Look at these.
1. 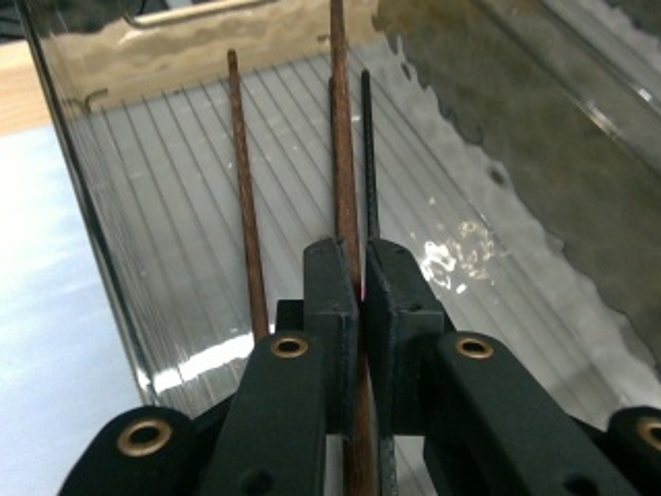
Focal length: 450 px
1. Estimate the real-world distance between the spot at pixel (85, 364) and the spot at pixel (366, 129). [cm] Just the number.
16.6
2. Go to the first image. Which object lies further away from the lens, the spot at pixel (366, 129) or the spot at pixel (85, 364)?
spot at pixel (366, 129)
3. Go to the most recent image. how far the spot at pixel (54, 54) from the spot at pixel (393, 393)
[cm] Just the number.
20.1
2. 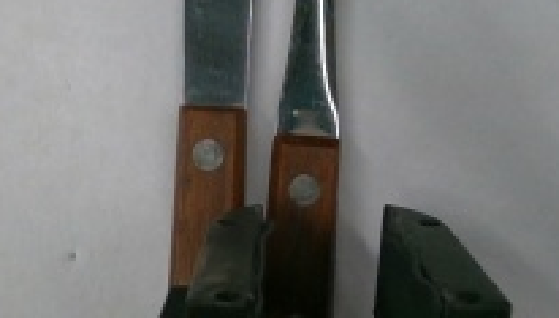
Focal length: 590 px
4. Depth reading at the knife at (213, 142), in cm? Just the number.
11.5
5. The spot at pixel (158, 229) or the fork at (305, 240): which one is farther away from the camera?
spot at pixel (158, 229)
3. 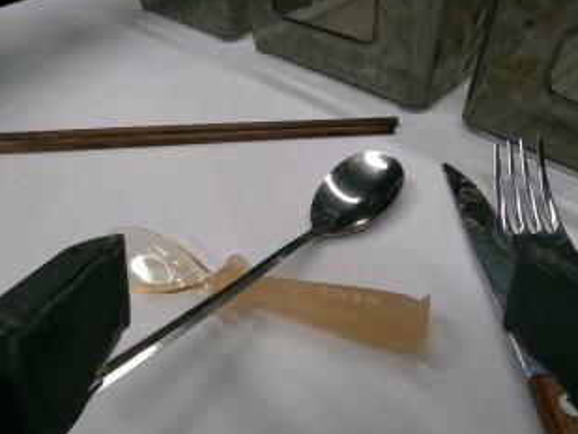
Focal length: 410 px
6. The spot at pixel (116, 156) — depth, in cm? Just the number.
23.3
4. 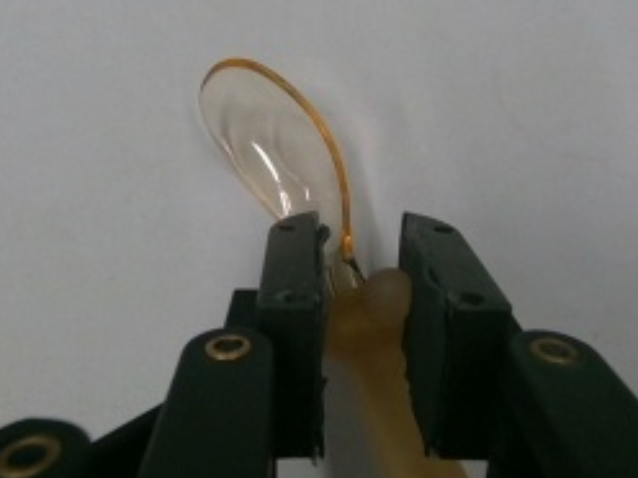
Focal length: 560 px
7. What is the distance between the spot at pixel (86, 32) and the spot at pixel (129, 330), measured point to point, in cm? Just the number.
7.1
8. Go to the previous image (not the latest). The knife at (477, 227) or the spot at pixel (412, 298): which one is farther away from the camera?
knife at (477, 227)
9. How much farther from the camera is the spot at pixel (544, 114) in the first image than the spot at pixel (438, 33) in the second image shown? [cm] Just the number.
4.7
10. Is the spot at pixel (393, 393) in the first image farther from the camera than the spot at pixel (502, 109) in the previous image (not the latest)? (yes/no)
no
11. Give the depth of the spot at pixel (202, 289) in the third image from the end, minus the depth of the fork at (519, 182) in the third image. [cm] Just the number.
-11.3
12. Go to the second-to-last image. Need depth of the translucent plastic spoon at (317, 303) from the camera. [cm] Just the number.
14.3
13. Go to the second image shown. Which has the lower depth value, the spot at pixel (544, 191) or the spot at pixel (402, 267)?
spot at pixel (402, 267)
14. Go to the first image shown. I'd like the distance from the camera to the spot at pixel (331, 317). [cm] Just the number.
7.6
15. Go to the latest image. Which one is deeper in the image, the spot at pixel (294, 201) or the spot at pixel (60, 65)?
spot at pixel (60, 65)
